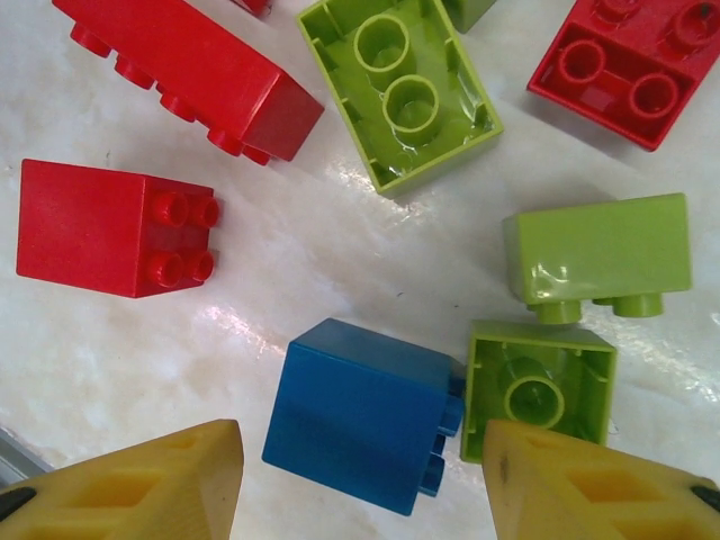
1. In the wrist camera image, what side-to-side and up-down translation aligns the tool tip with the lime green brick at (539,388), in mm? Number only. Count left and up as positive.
[-43, +1]
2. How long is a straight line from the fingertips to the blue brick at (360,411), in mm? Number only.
9
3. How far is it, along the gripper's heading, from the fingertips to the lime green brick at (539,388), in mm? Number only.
15
